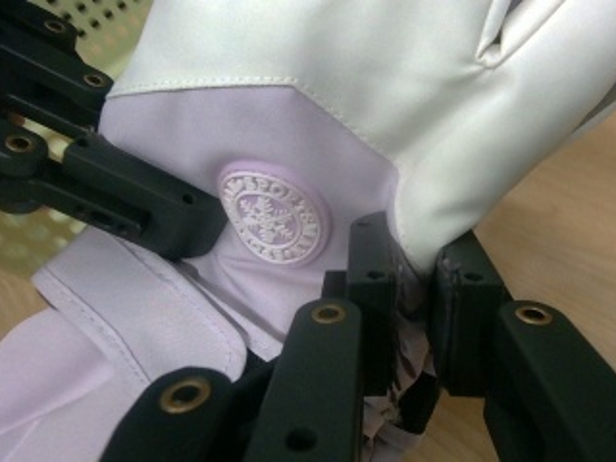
If you crop this photo a little at a time from the bottom edge, which of the palm-up glove or the round embossed badge gets cut off first?
=> The round embossed badge
In top-left-origin pixel coordinates, is the y of the palm-up glove minus the y of the round embossed badge negative or positive?
=> Negative
